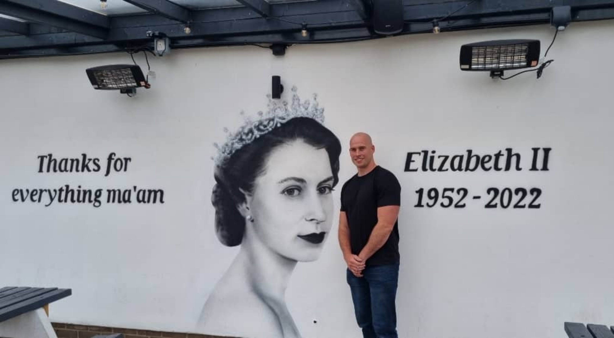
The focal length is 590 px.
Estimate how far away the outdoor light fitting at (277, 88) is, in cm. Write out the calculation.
Opposite edges: (277, 75), (277, 99)
Real size: about 17.4 cm
Size in pixels = 99 - 75 = 24 px
Depth = focal length * real size / size in pixels = 590 * 17.4 / 24 = 427.8 cm
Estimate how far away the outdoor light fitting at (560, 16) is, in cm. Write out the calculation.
Opposite edges: (560, 5), (560, 30)
Real size: about 15.2 cm
Size in pixels = 30 - 5 = 25 px
Depth = focal length * real size / size in pixels = 590 * 15.2 / 25 = 358.7 cm
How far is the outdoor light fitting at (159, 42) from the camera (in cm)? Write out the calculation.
Opposite edges: (158, 32), (158, 56)
Real size: about 18.5 cm
Size in pixels = 56 - 32 = 24 px
Depth = focal length * real size / size in pixels = 590 * 18.5 / 24 = 454.8 cm
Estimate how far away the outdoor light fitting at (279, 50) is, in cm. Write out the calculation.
Opposite edges: (270, 48), (287, 48)
Real size: about 12.6 cm
Size in pixels = 287 - 270 = 17 px
Depth = focal length * real size / size in pixels = 590 * 12.6 / 17 = 437.3 cm
